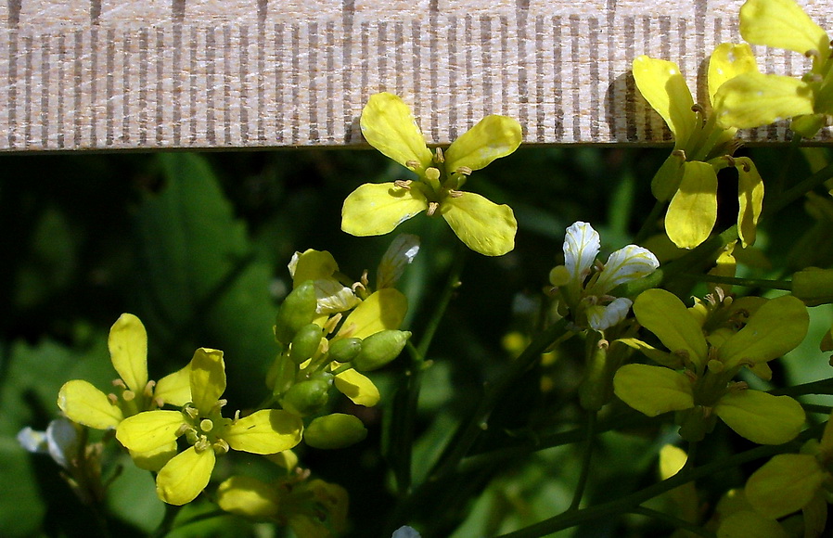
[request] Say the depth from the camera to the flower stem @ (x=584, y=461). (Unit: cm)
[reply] About 8.0 cm.
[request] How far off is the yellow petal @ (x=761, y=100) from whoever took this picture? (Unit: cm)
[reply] About 7.4 cm.
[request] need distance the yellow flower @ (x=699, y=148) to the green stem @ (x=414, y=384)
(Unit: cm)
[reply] About 2.3 cm.
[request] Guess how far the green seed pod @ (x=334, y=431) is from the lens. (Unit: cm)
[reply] About 7.8 cm.
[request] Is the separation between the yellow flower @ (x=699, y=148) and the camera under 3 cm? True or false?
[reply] False.
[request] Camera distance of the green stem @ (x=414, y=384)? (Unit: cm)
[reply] About 8.5 cm.
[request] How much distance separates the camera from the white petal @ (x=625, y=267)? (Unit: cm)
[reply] About 7.6 cm.
